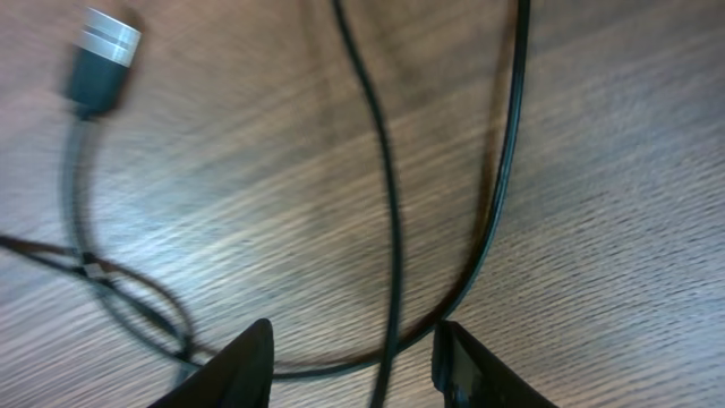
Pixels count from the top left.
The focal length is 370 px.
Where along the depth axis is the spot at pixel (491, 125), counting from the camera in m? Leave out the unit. 0.119
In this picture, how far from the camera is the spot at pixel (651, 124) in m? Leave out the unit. 0.115
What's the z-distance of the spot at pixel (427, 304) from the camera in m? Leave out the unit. 0.127
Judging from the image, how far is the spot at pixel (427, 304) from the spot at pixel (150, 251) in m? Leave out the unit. 0.101
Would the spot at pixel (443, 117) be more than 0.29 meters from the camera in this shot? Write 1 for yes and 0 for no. 0
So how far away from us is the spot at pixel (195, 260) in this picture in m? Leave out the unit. 0.131
